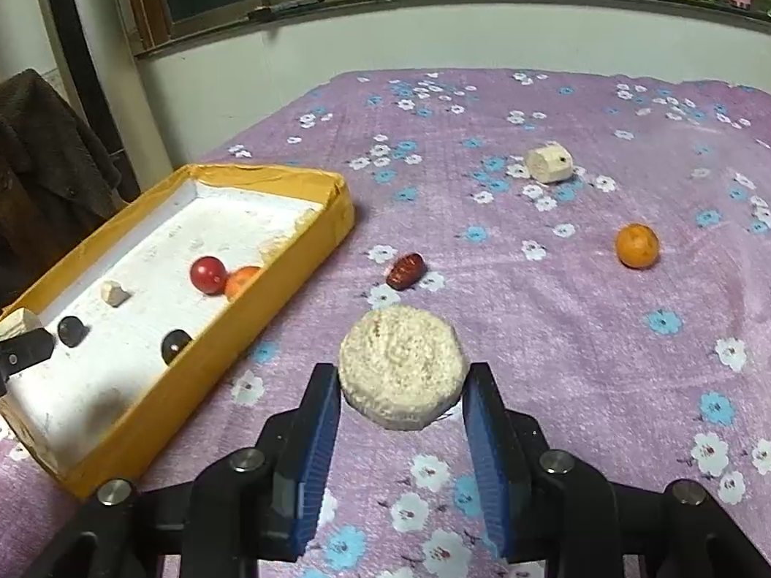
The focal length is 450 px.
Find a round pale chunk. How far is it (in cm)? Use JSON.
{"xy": [401, 361], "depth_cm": 10.1}
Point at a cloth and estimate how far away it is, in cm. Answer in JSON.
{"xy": [52, 163], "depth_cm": 82.5}
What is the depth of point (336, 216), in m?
0.341
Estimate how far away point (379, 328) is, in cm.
10.8
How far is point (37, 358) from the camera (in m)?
0.187
